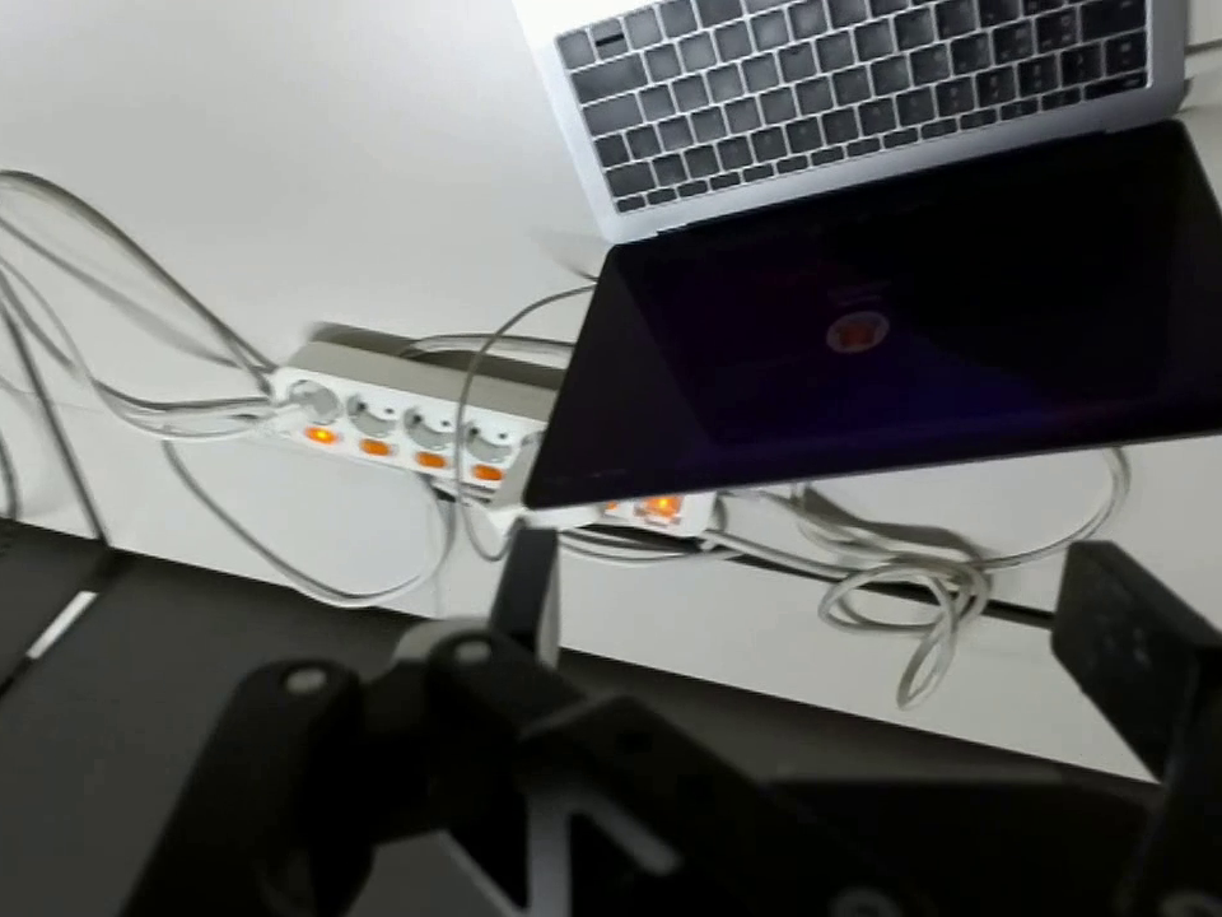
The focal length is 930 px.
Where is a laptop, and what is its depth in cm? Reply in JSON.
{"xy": [738, 103], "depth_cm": 49.3}
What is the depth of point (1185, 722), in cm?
12.5
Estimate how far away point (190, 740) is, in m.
0.826
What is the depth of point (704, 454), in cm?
40.6
